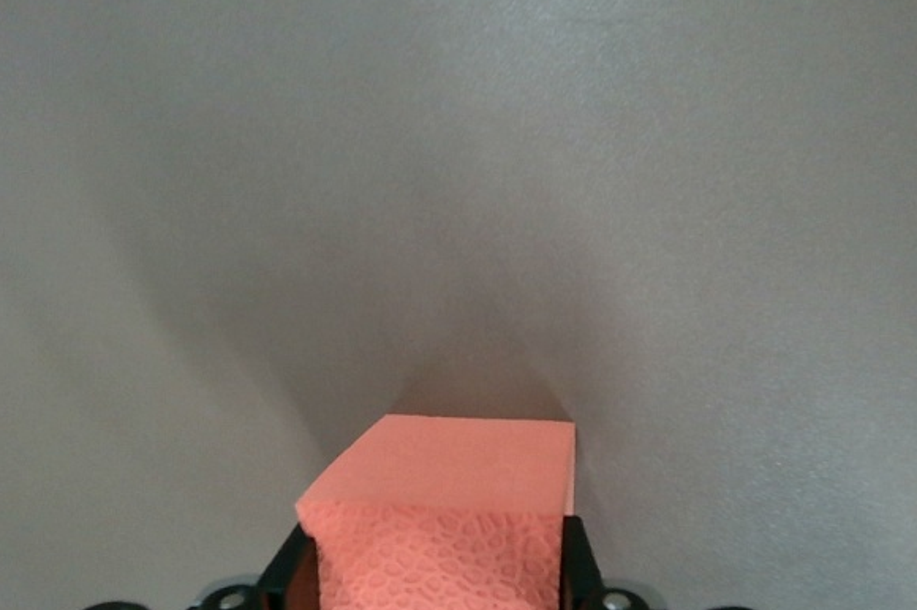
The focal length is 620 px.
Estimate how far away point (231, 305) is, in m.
0.200
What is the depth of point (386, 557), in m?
0.137
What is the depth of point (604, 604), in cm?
11.4
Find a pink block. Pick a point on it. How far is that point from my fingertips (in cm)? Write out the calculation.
Where the fingertips would meet: at (440, 567), depth ≈ 16.4 cm
Pink block: at (433, 519), depth ≈ 13.5 cm
Ahead = object depth - fingertip depth = 13.5 - 16.4 = -2.9 cm
Right of the fingertips ≈ 0.0 cm
Down from the fingertips ≈ -2.2 cm
Straight-line distance = √(ahead² + right² + down²) = √((-2.9)² + 0.0² + (-2.2)²) = 3.6 cm
